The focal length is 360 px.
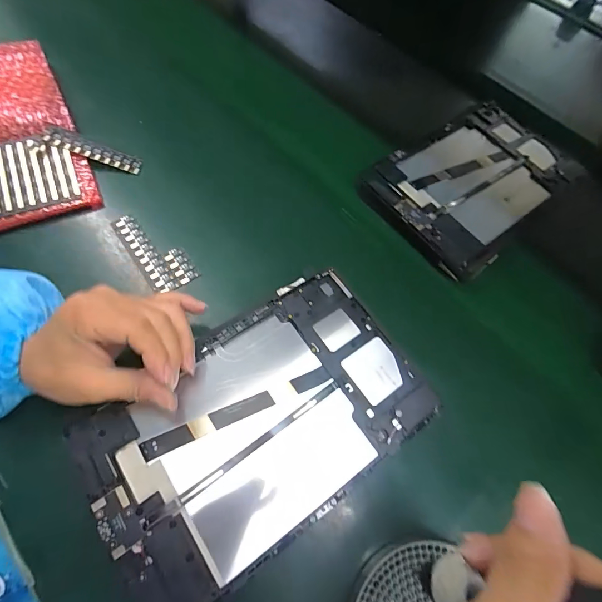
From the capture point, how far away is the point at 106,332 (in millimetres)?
218

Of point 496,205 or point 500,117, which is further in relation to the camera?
point 500,117

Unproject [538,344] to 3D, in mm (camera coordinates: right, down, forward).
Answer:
(229, 42, 351)

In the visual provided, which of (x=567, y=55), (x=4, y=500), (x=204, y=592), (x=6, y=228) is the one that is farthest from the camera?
(x=567, y=55)

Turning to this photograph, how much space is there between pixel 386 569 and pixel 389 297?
0.760 ft

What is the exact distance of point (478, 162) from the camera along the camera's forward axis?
42.1cm

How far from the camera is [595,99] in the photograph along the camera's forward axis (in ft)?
2.059

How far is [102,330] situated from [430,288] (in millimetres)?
296

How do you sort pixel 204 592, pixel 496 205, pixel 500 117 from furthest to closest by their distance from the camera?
pixel 500 117, pixel 496 205, pixel 204 592

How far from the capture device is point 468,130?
1.454 ft

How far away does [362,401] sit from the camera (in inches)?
10.96

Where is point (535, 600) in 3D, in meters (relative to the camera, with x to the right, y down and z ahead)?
(0.082, 0.105, 0.128)

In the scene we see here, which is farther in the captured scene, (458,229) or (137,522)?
(458,229)

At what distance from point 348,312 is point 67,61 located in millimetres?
558

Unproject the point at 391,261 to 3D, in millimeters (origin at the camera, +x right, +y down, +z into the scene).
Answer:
(96, -42, 386)

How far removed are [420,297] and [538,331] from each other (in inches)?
4.59

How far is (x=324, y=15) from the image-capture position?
0.595 metres

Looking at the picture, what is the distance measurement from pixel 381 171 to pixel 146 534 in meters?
0.381

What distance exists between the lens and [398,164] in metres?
0.402

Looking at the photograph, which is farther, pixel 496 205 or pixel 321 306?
pixel 496 205

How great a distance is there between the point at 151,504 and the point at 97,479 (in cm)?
4.0

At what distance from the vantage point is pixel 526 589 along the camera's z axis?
0.131 metres

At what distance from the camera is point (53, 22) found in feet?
1.759
